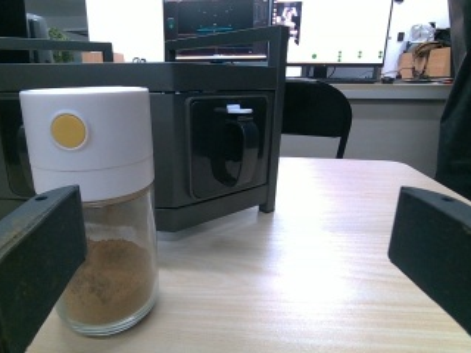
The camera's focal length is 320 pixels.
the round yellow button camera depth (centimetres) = 16.2
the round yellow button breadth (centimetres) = 1.7
